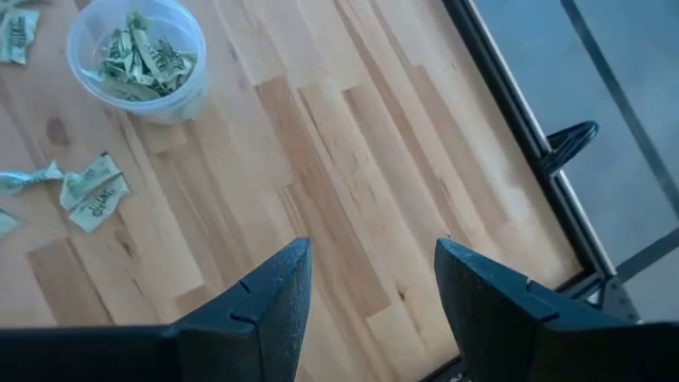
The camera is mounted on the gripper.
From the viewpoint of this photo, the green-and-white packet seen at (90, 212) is 34 cm away.
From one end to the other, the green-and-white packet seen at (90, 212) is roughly 6 cm.
